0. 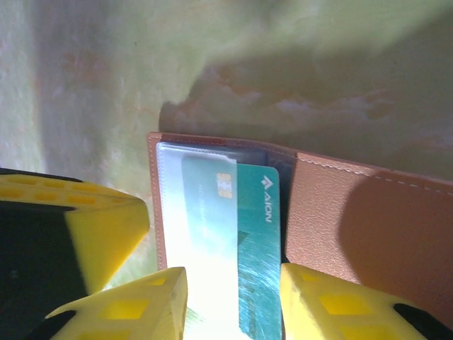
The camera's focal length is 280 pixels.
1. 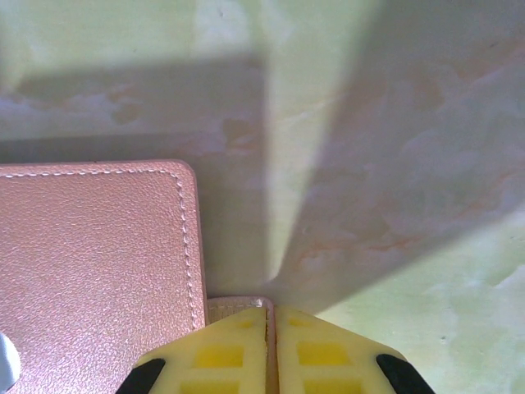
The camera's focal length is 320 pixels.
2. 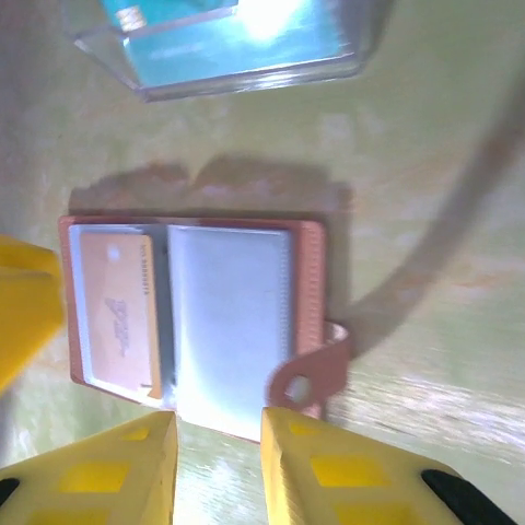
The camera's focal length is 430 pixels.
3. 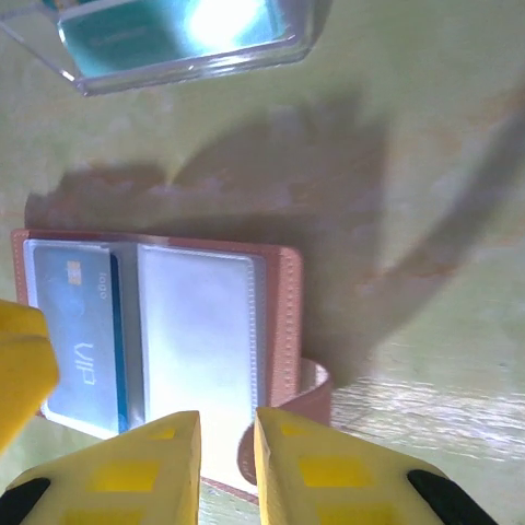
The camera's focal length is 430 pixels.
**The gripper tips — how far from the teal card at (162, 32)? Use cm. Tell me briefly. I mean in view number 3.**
About 13.5cm.

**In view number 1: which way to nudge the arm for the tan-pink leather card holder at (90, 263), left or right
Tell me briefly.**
I'd say left.

